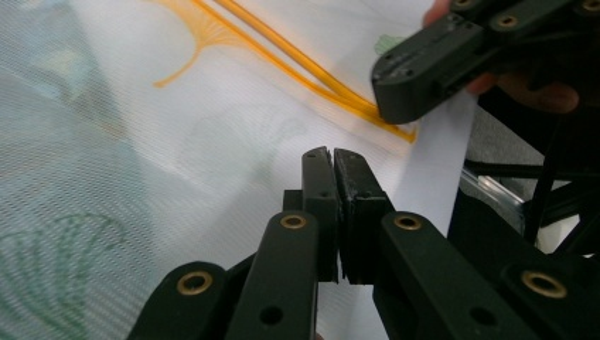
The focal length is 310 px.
- Does the camera see point x=210, y=109 at a greater distance than the orange lines at pixel x=333, y=88?
= no
- What is the distance between the camera and point x=38, y=92 in inches? Just the number.
= 3.6
- For this photo, is point x=551, y=230 or point x=169, y=265 closer to the camera?
= point x=169, y=265
- Is it more than 6 inches from the camera to point x=140, y=51?
= no
- Find the distance between point x=31, y=259 and the camera. (in inches) Just the number.
= 2.9
- If you stretched a string from point x=551, y=230 straight to the orange lines at pixel x=333, y=88, how long would it be in inches? Just the number.
= 52.5
- How far from the camera would you say point x=340, y=67 is in inches? Just the number.
= 5.9
